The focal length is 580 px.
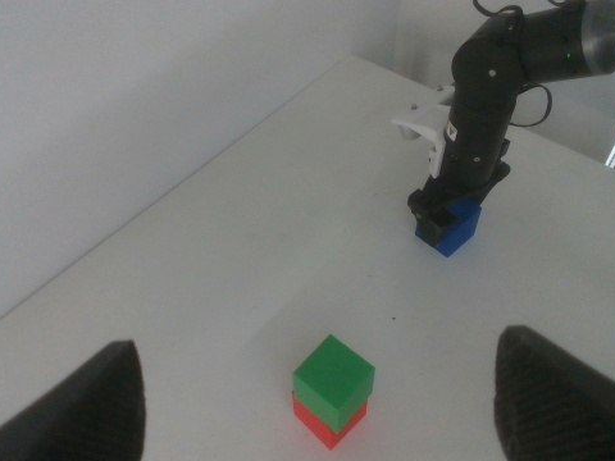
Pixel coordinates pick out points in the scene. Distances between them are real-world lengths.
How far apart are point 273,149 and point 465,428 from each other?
1.509 feet

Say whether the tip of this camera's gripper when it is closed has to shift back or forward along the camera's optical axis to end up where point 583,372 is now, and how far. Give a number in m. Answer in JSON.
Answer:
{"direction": "back", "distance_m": 0.025}

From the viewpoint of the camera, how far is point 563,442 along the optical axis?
3.59 inches

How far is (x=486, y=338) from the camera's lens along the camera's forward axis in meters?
0.617

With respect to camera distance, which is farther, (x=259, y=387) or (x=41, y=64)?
(x=259, y=387)

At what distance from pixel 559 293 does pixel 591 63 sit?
11.82 inches

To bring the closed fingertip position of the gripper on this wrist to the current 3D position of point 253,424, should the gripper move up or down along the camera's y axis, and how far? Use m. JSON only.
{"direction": "down", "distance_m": 0.162}

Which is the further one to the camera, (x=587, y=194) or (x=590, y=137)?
(x=590, y=137)

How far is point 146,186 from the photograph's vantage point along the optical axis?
0.724 metres

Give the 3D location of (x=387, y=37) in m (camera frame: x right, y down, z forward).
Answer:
(0.142, -0.342, 1.032)

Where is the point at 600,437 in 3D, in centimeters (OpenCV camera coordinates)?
(4.0, 2.9, 8.0)

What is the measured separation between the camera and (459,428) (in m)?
0.554

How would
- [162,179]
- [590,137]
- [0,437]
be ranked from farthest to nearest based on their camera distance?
[590,137] > [162,179] > [0,437]

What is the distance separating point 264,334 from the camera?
638mm

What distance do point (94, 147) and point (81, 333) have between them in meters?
0.207

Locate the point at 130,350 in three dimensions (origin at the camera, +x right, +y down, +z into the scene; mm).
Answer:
(-34, 23, 110)

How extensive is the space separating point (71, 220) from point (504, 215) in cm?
51.8

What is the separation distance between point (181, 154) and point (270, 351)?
0.942 feet

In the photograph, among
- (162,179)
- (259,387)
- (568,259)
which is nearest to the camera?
(259,387)

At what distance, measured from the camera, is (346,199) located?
763mm

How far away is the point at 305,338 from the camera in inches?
24.87

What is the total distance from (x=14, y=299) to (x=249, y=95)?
1.274 feet

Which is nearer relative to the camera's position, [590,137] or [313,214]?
[313,214]

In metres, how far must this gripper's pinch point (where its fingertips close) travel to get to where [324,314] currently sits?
0.537

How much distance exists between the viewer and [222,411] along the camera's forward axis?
582mm

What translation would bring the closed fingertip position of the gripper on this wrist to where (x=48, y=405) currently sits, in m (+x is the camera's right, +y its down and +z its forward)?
(-0.045, -0.002, -0.028)

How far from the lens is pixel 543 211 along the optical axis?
727mm
